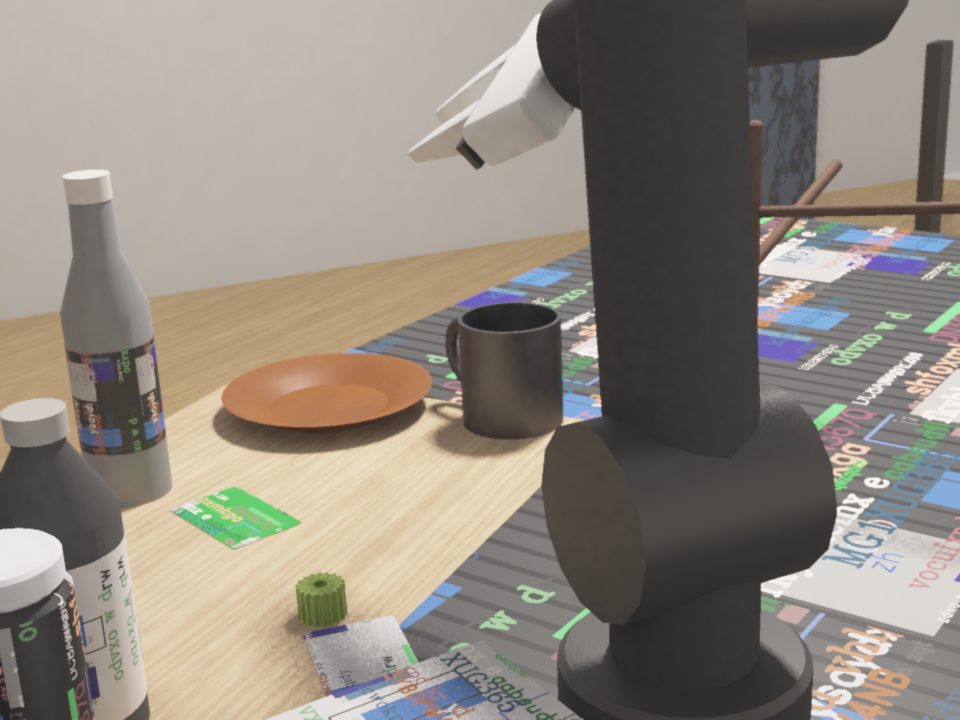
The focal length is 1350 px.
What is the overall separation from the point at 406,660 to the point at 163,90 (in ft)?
10.945

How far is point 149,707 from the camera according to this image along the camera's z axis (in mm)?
706

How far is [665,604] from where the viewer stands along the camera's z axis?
24.23 inches

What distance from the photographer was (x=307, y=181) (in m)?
4.082

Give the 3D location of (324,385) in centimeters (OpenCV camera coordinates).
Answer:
(-13.3, 2.2, 115.5)

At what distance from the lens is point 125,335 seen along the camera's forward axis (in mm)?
913

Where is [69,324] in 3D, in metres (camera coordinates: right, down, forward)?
(-0.277, -0.024, 0.910)

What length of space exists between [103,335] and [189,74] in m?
3.101

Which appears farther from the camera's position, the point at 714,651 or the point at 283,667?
the point at 283,667

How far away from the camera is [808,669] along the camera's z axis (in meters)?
0.660

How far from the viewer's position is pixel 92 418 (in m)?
0.928

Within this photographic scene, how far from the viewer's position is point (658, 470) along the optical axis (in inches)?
23.53

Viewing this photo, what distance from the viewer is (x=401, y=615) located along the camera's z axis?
0.791 m

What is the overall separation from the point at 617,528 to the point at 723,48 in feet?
0.704

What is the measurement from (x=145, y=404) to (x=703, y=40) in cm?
51.9

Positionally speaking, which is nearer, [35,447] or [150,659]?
[35,447]

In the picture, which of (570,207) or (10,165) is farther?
(570,207)
